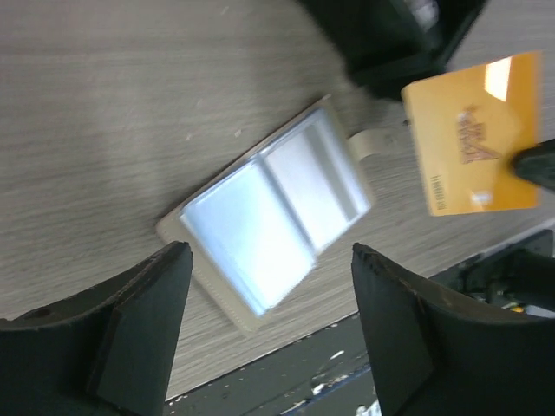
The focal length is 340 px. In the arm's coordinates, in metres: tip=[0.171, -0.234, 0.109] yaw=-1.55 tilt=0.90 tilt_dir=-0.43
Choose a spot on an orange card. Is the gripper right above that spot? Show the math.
Orange card: pixel (472, 134)
Where the gripper would land: (211, 228)
Error right in the image ~ 0.101 m
Error up in the image ~ 0.054 m
Image right, in the arm's axes = (cos(yaw), sin(yaw)) = (cos(-1.55), sin(-1.55)) = (0.021, -1.000)
Image up, in the arm's axes = (-sin(yaw), cos(yaw)) = (1.000, 0.021)
Move = error right * image right + error up * image up = 0.101 * (0.021, -1.000) + 0.054 * (1.000, 0.021) = (0.056, -0.100) m
Goal = tip + move = (0.171, -0.234) + (0.056, -0.100) = (0.227, -0.334) m
Distance to move = sqrt(0.056**2 + (-0.100)**2) = 0.115 m
Lined up (within 0.02 m)? 0.115 >= 0.02, so no
